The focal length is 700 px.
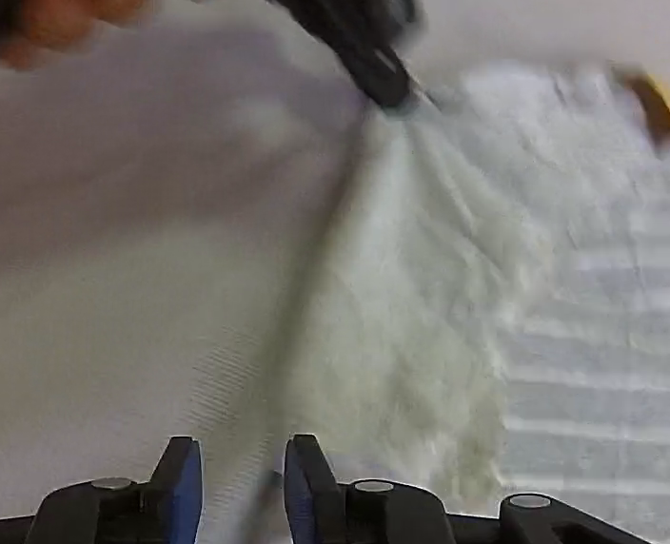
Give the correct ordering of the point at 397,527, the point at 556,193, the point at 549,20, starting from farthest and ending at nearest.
the point at 549,20 > the point at 556,193 > the point at 397,527

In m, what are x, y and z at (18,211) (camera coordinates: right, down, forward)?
(-0.126, -0.025, 0.265)

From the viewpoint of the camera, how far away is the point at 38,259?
251 mm

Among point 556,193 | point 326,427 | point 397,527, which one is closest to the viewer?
point 397,527

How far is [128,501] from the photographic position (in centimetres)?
9.5

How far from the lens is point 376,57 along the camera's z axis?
0.747ft

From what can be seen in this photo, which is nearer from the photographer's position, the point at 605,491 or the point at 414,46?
the point at 605,491

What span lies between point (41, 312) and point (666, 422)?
228 mm

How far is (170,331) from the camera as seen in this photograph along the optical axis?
9.34 inches

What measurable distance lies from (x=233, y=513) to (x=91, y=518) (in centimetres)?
11.7

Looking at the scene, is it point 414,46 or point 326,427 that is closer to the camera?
point 326,427

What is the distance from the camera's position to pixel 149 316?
0.789ft

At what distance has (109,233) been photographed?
26.3 centimetres

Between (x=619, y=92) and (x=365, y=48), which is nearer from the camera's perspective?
(x=365, y=48)

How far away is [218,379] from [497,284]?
0.111 meters

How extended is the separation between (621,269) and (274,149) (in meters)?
0.155

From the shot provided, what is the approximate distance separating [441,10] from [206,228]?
20.9 cm

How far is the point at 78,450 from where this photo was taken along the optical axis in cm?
20.5

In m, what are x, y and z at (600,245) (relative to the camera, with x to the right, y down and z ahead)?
(0.111, -0.011, 0.285)

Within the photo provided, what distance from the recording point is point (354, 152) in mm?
302

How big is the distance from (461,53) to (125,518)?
32.2 cm

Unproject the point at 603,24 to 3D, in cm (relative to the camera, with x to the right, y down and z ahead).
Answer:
(17.1, -15.3, 40.5)

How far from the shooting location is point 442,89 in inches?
13.08
